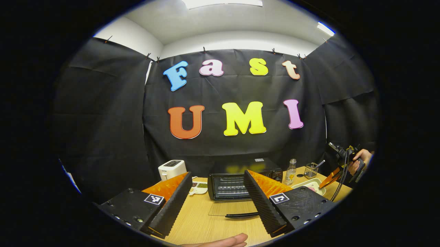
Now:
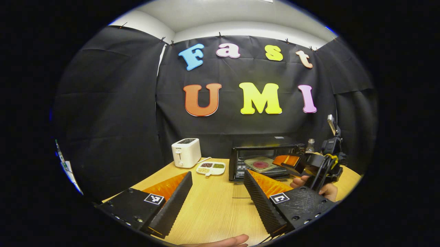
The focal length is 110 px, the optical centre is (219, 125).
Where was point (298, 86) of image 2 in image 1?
[284, 102]
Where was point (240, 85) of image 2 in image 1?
[223, 106]
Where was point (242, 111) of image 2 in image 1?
[225, 133]
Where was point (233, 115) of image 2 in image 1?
[217, 137]
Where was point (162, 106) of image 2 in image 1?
[149, 129]
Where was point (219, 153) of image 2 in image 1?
[204, 172]
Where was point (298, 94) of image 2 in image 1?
[283, 111]
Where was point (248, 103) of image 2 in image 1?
[231, 125]
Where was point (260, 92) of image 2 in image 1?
[244, 112]
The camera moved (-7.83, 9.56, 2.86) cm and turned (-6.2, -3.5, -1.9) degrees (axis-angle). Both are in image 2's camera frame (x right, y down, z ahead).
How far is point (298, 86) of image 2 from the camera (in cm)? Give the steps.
In image 1: (284, 102)
Lens distortion: too large to triangulate
Estimated depth ≈ 74.5 cm
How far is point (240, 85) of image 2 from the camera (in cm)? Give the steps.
In image 1: (223, 106)
Lens distortion: too large to triangulate
Estimated depth ≈ 80.9 cm
